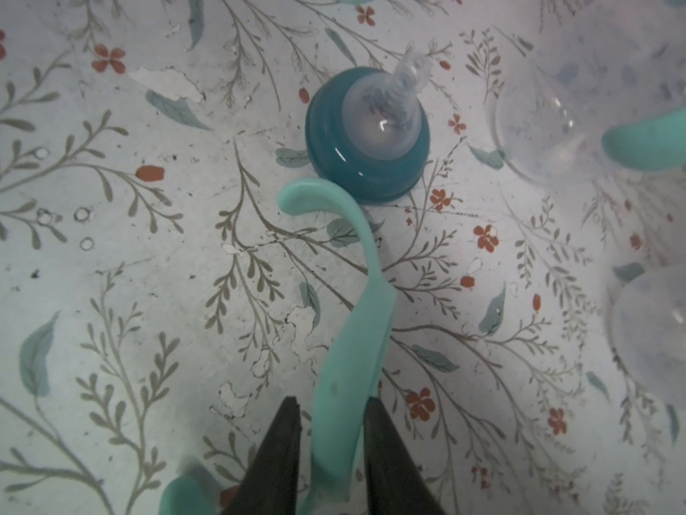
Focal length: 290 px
1. Is pixel 55,401 less than 4.5 centimeters from the camera?
A. No
B. Yes
A
2. am i right that pixel 521,364 is further from camera than the teal nipple collar at 369,137
A. Yes
B. No
A
3. Now determine: pixel 671,137 or pixel 469,293, which is farther from the camera?
A. pixel 671,137
B. pixel 469,293
B
4. Which is the more distant of pixel 524,422 and pixel 645,254?
A. pixel 524,422
B. pixel 645,254
B
